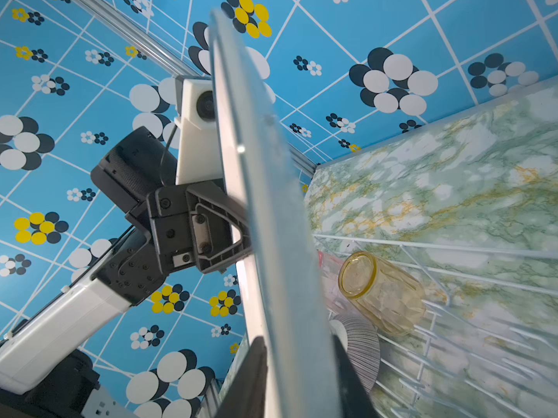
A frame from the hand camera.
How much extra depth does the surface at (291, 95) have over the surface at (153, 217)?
49.0 centimeters
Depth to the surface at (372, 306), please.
31.9 centimeters
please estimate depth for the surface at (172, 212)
20.6 centimeters
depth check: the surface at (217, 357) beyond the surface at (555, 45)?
Yes
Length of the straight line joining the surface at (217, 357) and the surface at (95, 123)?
73.2 centimeters
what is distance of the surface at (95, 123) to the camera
73.1 centimeters
